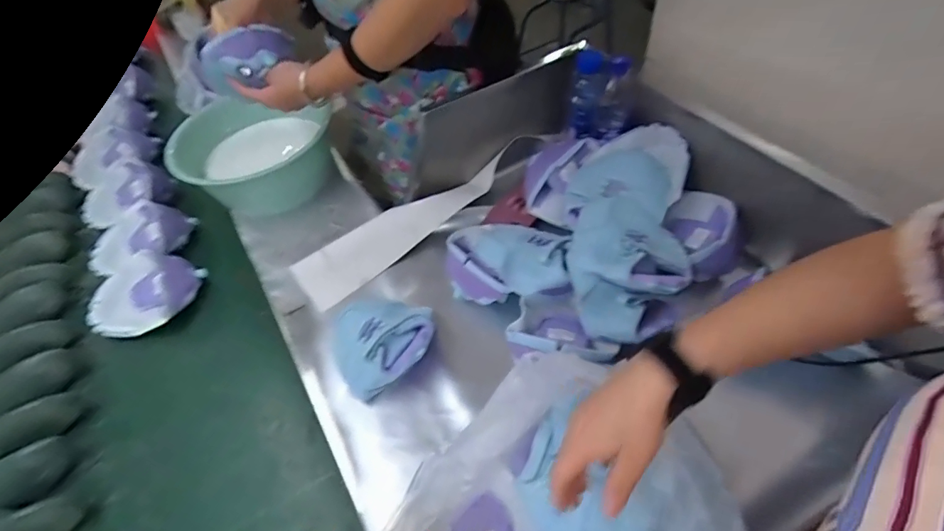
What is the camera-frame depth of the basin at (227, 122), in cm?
91.7
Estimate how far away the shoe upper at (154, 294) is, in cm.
79.4
